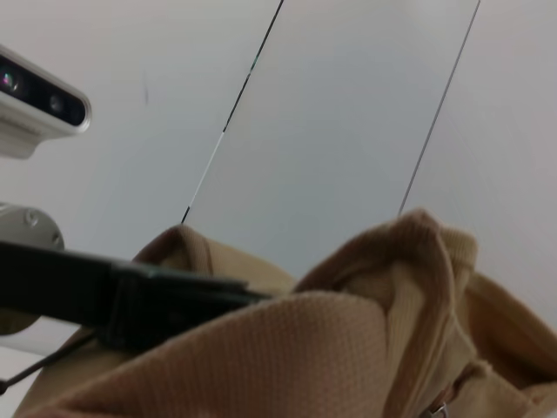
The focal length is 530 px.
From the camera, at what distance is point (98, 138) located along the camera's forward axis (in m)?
0.79

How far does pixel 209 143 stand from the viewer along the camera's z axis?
0.92m

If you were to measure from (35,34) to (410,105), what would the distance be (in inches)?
20.81

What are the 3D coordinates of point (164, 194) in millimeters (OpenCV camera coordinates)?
(-200, -26, 877)

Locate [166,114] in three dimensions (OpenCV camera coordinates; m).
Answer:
(-0.192, -0.156, 0.862)

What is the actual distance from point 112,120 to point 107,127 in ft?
0.04

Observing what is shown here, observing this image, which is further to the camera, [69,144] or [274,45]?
[274,45]

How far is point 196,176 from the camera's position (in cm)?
90.8

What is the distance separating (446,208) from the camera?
0.69 meters

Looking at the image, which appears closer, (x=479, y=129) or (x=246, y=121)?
(x=479, y=129)

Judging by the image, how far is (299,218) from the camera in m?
0.79

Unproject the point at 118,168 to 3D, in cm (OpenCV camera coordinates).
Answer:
(-25.6, -6.5, 81.9)

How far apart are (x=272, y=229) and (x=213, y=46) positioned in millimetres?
341

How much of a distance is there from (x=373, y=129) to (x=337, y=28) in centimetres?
22.8

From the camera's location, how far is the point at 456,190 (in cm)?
68.7

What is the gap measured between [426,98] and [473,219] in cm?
19.9

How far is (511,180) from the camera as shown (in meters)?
0.66

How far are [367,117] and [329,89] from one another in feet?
0.33

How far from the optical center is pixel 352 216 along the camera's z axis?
2.436 ft

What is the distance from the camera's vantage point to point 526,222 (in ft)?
2.07

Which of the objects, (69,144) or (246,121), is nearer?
(69,144)
